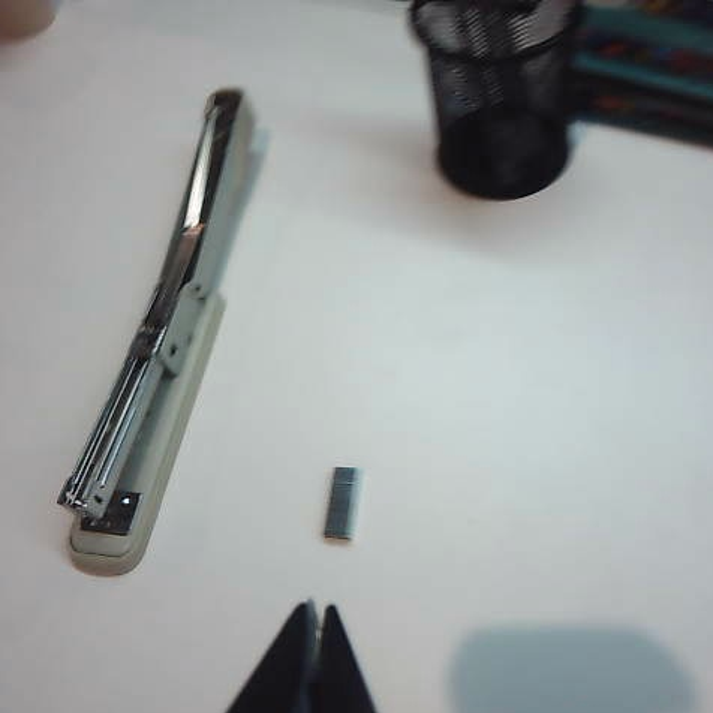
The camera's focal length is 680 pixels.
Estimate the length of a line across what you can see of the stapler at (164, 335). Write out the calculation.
Physical span ≈ 28.8 cm
Edges: (86, 569), (244, 97)
Span in pixels = √((244 - 86)² + (569 - 97)²) = 498 px
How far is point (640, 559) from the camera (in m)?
0.284
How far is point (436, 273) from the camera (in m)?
0.383
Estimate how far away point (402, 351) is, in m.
0.359
